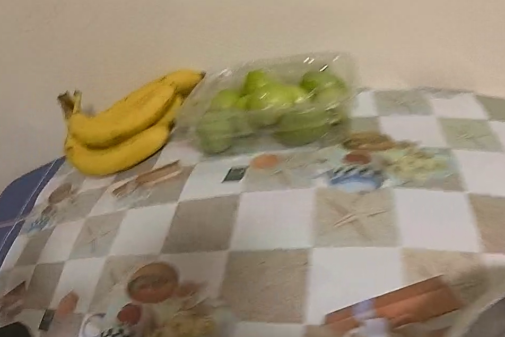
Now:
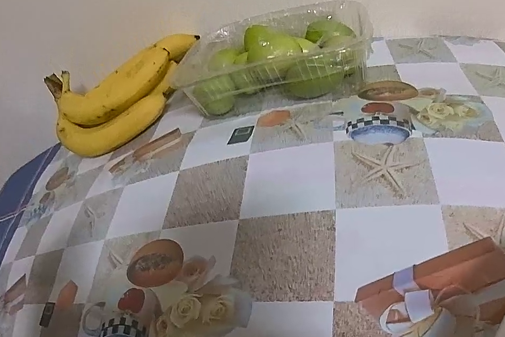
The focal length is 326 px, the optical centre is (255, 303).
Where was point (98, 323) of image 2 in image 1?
[98, 332]
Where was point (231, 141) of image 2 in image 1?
[226, 179]
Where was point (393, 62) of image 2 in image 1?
[376, 114]
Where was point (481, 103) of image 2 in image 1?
[451, 156]
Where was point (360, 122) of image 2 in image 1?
[340, 171]
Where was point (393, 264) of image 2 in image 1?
[356, 296]
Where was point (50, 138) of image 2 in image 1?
[54, 152]
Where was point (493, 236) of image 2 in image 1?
[444, 275]
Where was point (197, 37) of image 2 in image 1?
[203, 75]
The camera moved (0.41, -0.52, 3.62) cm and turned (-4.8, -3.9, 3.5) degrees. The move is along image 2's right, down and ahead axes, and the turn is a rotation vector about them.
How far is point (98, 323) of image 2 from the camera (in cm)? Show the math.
Same point in image 1: (98, 332)
Lens distortion: too large to triangulate
Depth ≈ 23.1 cm
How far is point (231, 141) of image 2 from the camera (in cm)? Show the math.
Same point in image 1: (226, 179)
Lens distortion: too large to triangulate
Depth ≈ 25.1 cm
